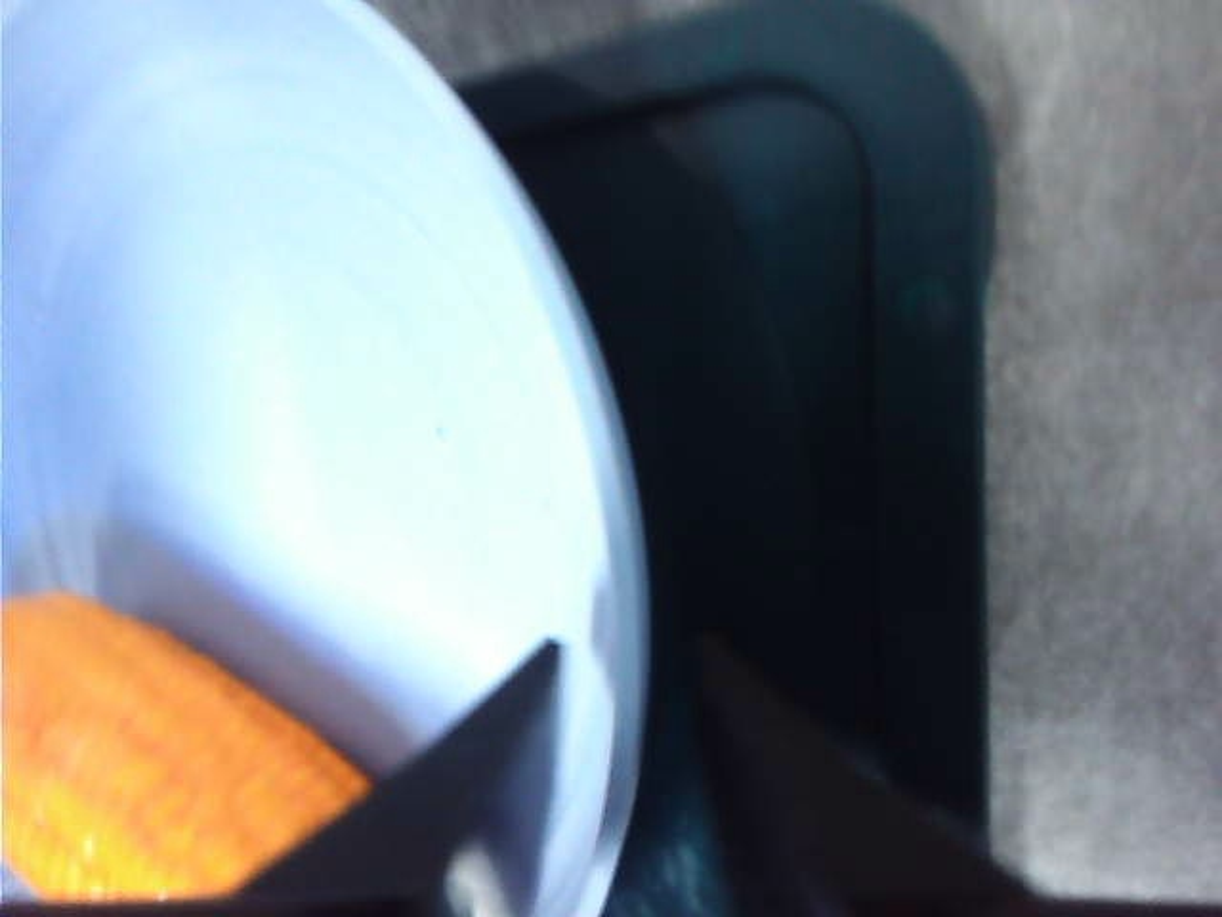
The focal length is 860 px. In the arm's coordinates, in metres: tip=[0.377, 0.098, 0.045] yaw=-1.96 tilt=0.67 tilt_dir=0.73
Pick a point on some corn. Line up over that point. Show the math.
Corn: at (134, 767)
Where the gripper would land: (633, 662)
Error right in the image: about -0.086 m
Error up in the image: about -0.030 m
Image right, in the arm's axes = (cos(yaw), sin(yaw)) = (cos(-1.96), sin(-1.96)) = (-0.379, -0.925)
Image up, in the arm's axes = (-sin(yaw), cos(yaw)) = (0.925, -0.379)
Move = error right * image right + error up * image up = -0.086 * (-0.379, -0.925) + (-0.030) * (0.925, -0.379) = (0.005, 0.091) m
New position = tip + move = (0.377, 0.098) + (0.005, 0.091) = (0.382, 0.189) m
Distance to move = sqrt(0.005^2 + 0.091^2) = 0.091 m
Lined up before moving (within 0.02 m)? 0.091 >= 0.02, so no
